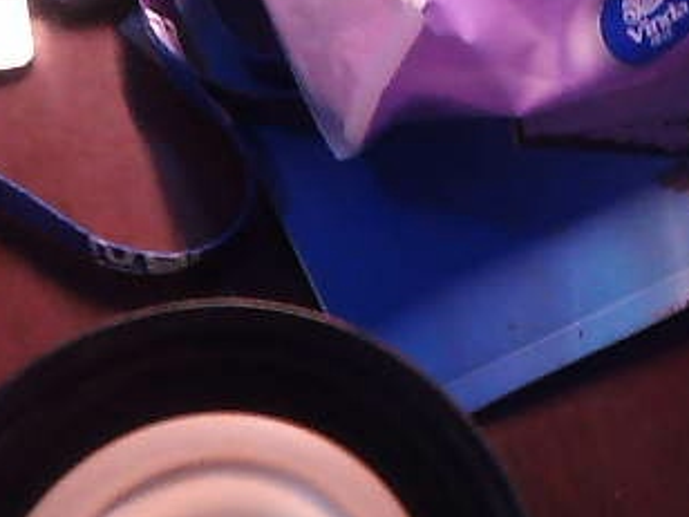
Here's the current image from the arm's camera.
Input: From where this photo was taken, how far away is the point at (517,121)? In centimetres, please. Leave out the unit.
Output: 25.1
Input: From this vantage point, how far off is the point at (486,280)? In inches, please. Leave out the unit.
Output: 9.5
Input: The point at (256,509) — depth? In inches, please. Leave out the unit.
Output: 3.8
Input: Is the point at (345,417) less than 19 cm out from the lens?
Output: Yes
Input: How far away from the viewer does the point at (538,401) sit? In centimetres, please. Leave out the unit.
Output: 24.2
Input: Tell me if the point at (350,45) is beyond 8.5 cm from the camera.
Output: Yes
